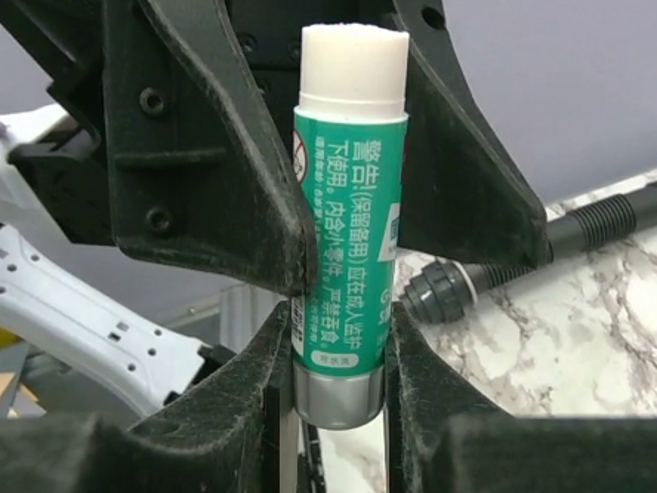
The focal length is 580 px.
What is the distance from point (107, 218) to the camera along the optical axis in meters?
0.287

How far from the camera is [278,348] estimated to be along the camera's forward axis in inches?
4.42

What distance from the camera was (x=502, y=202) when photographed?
0.387ft

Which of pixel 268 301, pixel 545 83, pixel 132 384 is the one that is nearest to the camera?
pixel 132 384

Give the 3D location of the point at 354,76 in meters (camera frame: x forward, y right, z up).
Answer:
(0.089, 0.004, 0.026)

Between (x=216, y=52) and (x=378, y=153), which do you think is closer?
(x=378, y=153)

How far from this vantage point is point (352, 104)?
0.090 meters

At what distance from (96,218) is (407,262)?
0.476 metres

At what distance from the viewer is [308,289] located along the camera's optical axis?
0.103 m

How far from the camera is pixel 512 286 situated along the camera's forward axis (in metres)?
0.624

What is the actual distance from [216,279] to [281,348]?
2.214ft

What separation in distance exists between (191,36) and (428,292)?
494mm

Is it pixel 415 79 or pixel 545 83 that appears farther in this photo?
pixel 545 83

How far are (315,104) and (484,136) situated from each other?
49 millimetres

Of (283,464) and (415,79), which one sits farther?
(415,79)

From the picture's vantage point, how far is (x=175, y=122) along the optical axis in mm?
138

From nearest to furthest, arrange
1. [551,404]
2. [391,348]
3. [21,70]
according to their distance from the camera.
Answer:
[391,348] → [551,404] → [21,70]

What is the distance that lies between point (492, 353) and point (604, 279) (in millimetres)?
148

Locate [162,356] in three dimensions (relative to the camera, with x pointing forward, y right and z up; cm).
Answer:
(45.6, -12.7, -8.4)

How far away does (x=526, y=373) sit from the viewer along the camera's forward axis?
536 millimetres

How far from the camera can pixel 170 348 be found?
0.461 meters

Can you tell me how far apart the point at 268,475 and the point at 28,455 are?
0.061 meters

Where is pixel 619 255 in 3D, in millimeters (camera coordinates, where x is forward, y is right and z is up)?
(605, 315, -10)
